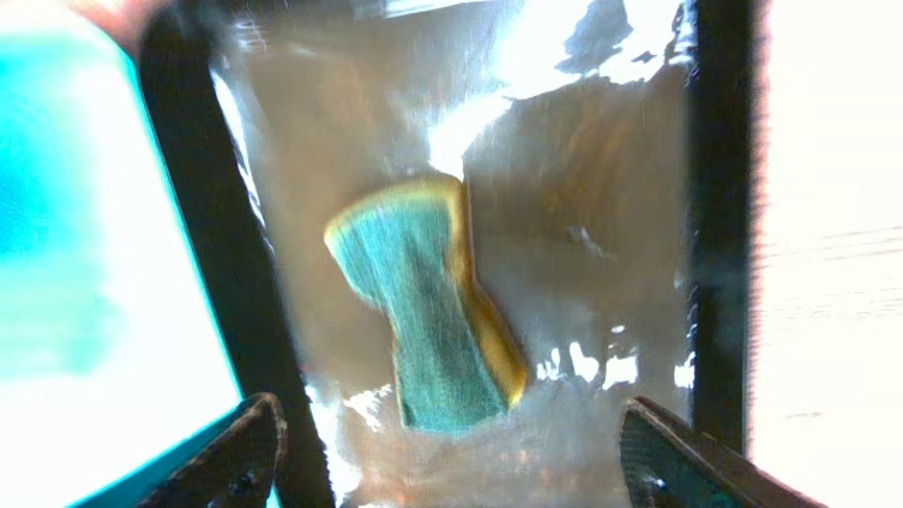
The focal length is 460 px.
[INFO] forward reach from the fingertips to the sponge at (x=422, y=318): 3.0 inches
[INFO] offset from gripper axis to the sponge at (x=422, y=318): left 0.4 inches / down 0.9 inches
